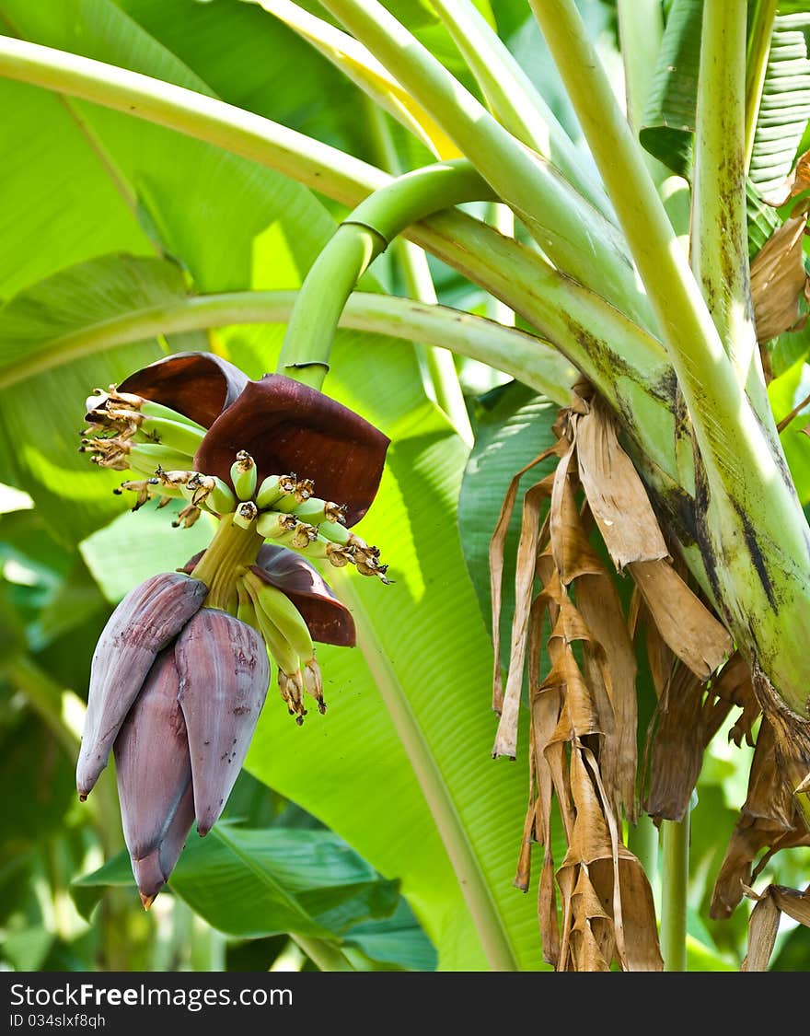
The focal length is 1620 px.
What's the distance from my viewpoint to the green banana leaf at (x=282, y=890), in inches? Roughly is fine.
58 inches
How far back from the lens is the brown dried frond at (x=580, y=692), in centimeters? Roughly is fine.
106 centimeters
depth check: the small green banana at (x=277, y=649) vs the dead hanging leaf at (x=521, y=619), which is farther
the dead hanging leaf
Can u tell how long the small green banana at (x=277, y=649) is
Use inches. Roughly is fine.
4 inches
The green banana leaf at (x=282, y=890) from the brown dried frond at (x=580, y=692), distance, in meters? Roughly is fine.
0.53 meters
